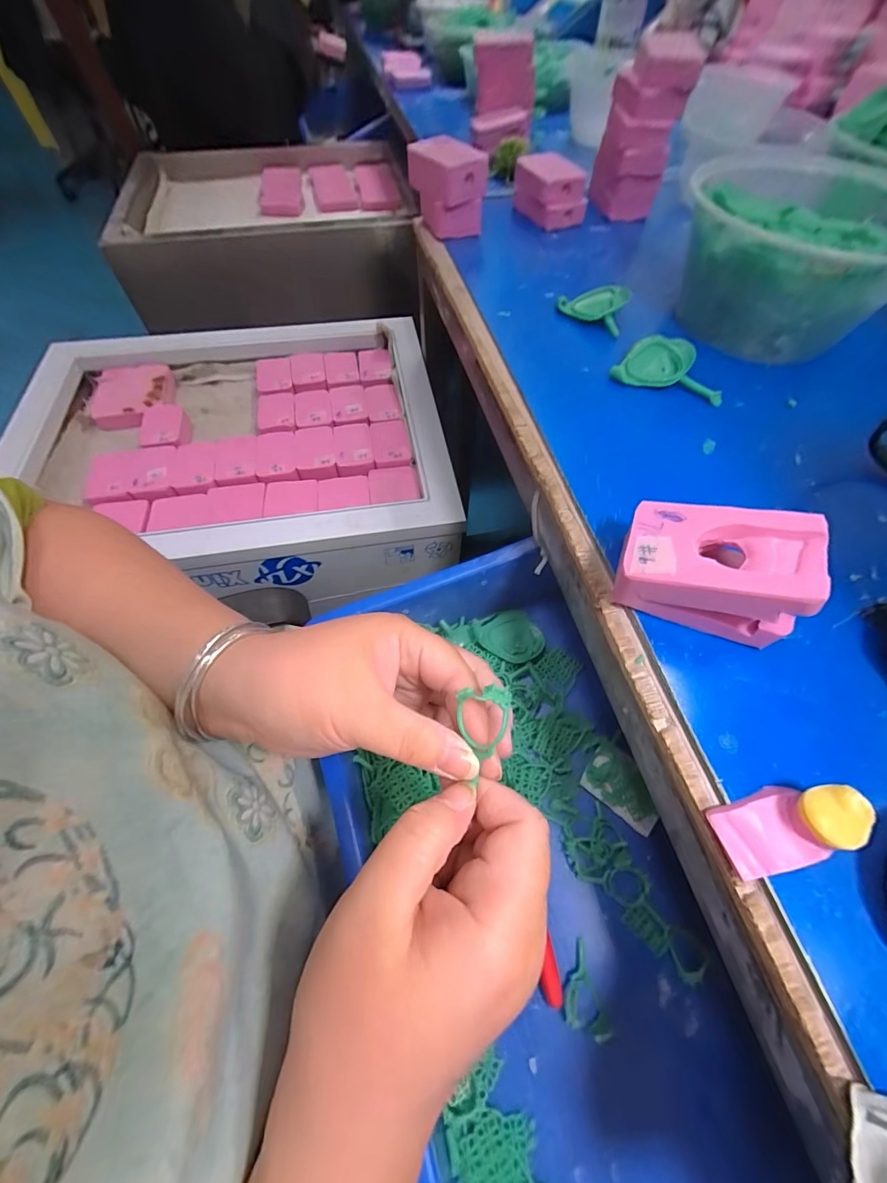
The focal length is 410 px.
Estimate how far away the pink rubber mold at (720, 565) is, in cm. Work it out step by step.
Edges: (617, 567), (831, 583)
Real size ≈ 9.6 cm
Apparent size = √((831 − 617)² + (583 − 567)²) = 215 px
Distance = focal length × real size / apparent size = 410 × 9.6 / 215 = 18.3 cm
